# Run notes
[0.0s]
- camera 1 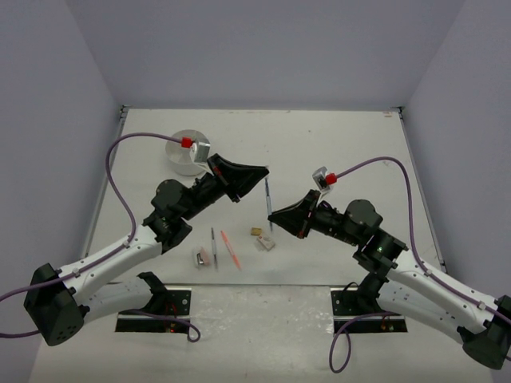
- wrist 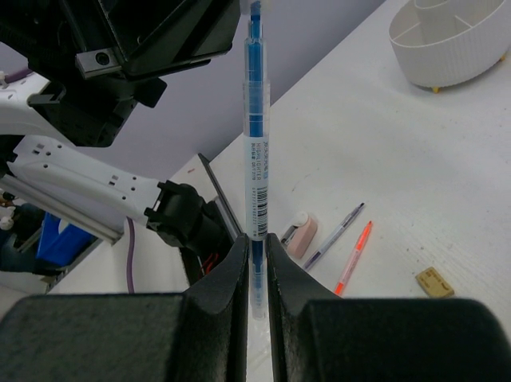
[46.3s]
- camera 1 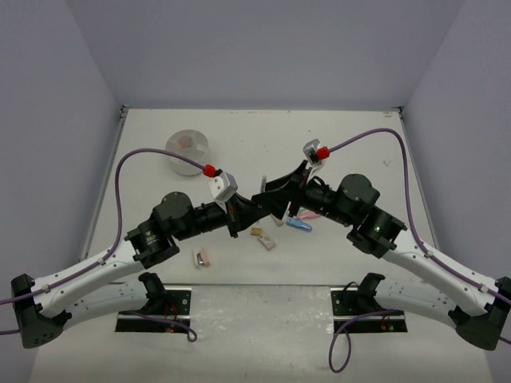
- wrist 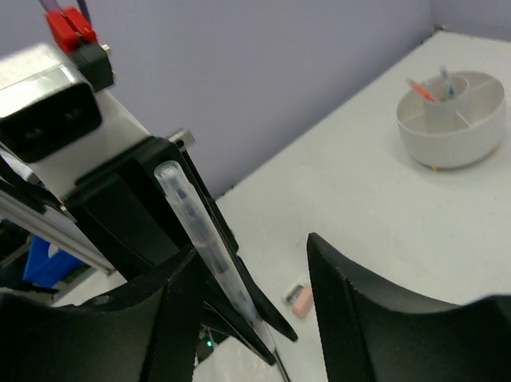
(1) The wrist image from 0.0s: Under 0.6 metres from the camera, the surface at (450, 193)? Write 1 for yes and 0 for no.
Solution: 1
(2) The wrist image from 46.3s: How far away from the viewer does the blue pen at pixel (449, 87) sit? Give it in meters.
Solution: Estimated at 0.437 metres.
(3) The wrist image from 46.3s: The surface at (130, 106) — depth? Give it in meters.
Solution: Roughly 0.636 metres from the viewpoint.
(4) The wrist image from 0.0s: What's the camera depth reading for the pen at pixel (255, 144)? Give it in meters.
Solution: 0.124 metres, roughly.
